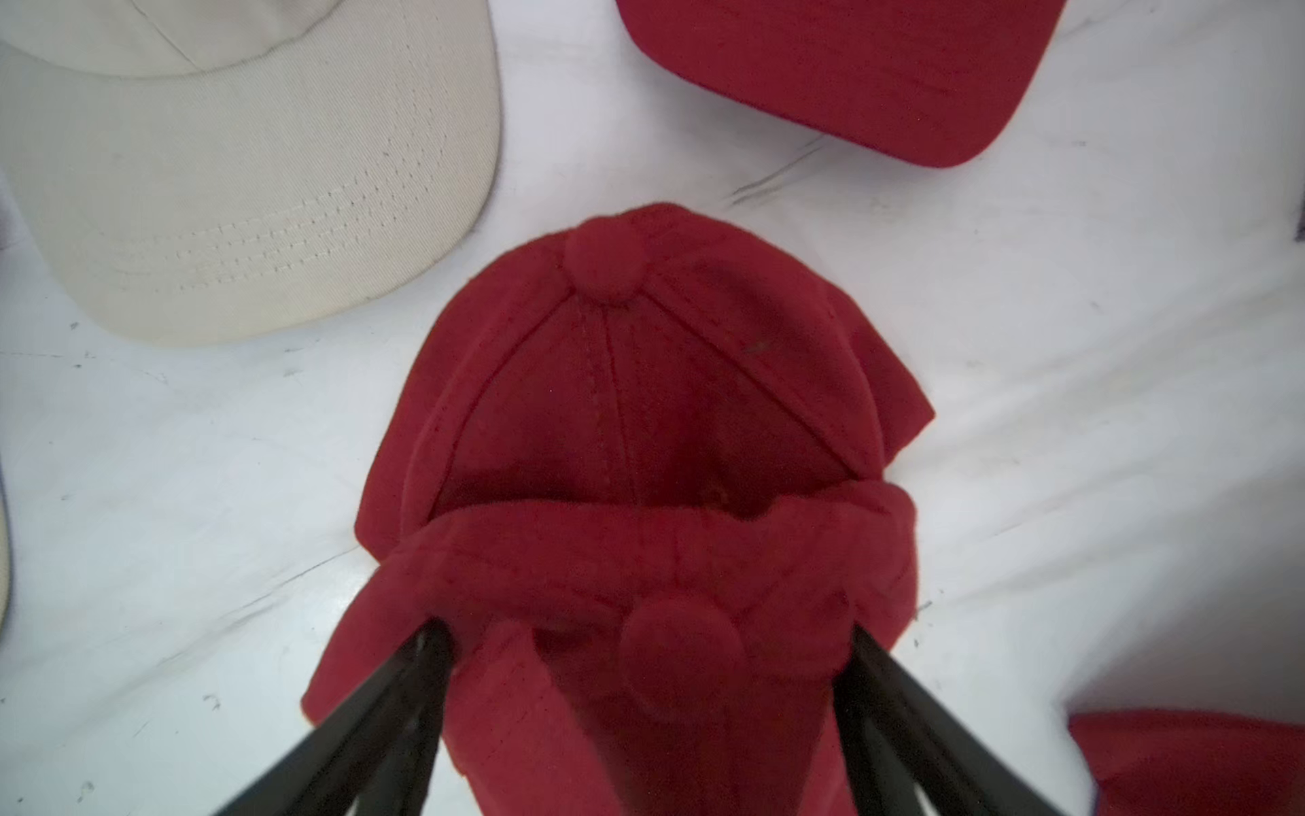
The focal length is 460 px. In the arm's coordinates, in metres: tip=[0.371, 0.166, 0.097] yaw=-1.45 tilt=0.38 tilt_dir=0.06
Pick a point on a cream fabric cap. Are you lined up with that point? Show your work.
Cream fabric cap: pixel (251, 154)
Going straight down, the gripper lands at: (635, 511)
Error right in the picture ≈ -0.122 m
Error up in the picture ≈ 0.115 m
Picture right, in the arm's axes = (cos(yaw), sin(yaw)) = (cos(-1.45), sin(-1.45)) = (0.121, -0.993)
Picture up, in the arm's axes = (-sin(yaw), cos(yaw)) = (0.993, 0.121)
Move = error right × picture right + error up × picture up = -0.122 × (0.121, -0.993) + 0.115 × (0.993, 0.121) = (0.099, 0.135) m
New position = tip + move = (0.371, 0.166) + (0.099, 0.135) = (0.470, 0.301) m
Length of the move = √(0.099² + 0.135²) = 0.167 m
Lined up (within 0.02 m)? 0.167 ≥ 0.02, so no
